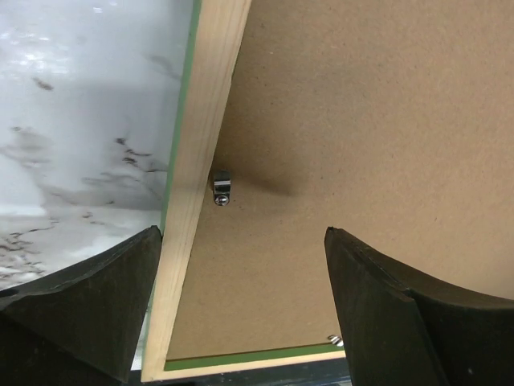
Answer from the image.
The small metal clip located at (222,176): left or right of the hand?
Easy: left.

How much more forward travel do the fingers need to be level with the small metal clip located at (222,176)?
Approximately 2.3 cm.

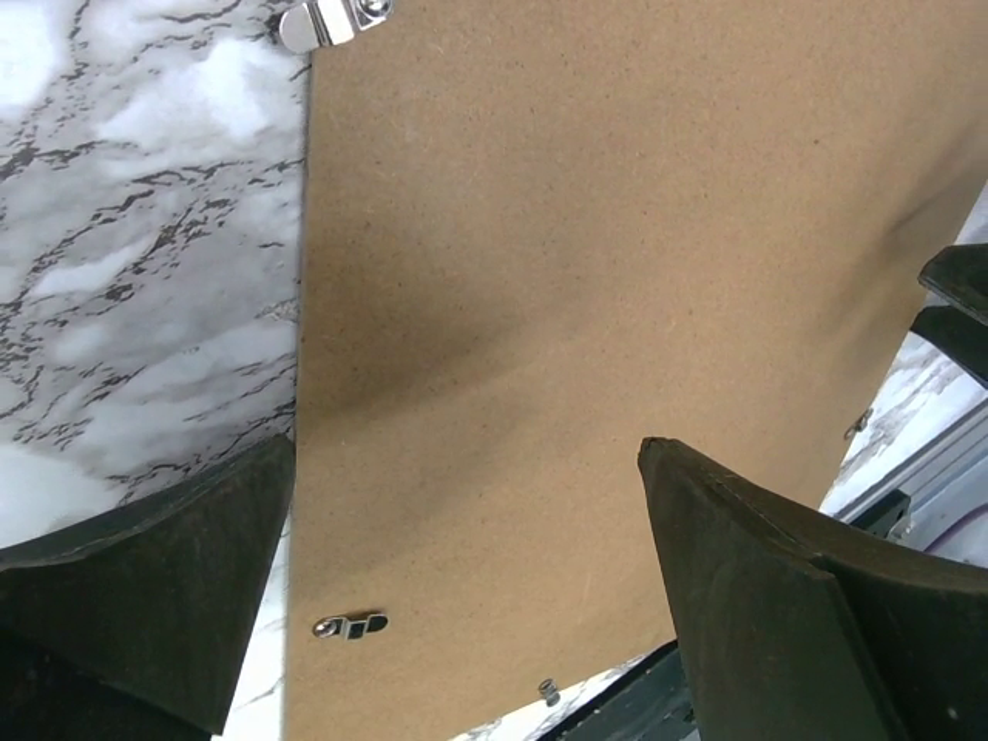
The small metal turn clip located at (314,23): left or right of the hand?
Easy: left.

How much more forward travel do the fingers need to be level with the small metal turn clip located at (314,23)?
Approximately 4.0 cm.

